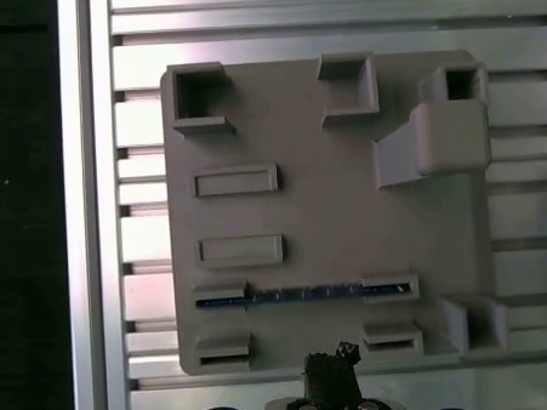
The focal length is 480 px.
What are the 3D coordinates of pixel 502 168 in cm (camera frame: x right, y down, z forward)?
(16.1, -2.6, 32.8)

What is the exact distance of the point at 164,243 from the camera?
335mm

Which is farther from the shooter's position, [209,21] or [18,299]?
[18,299]

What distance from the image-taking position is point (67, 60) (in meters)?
0.337

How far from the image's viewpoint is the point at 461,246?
323 mm

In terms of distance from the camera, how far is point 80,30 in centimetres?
33.7

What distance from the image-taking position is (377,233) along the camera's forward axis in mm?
324

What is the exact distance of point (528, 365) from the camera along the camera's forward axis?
329 mm

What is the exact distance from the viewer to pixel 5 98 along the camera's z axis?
119.7 cm

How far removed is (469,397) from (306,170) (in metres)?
0.194

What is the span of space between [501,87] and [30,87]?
45.89 inches

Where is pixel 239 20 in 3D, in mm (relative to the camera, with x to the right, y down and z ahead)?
(-24, -130, 334)

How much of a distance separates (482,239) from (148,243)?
0.751 ft

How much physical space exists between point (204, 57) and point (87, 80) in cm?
8.4

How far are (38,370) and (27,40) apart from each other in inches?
31.62

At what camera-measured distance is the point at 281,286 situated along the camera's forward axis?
32.6 centimetres

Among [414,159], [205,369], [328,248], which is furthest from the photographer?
[328,248]

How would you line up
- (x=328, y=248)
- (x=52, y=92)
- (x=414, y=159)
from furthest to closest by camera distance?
(x=52, y=92), (x=328, y=248), (x=414, y=159)

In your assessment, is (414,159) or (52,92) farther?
(52,92)

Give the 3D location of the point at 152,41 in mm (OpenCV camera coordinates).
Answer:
(-85, -115, 339)

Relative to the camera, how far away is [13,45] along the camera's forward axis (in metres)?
1.196

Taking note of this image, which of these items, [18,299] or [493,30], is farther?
[18,299]
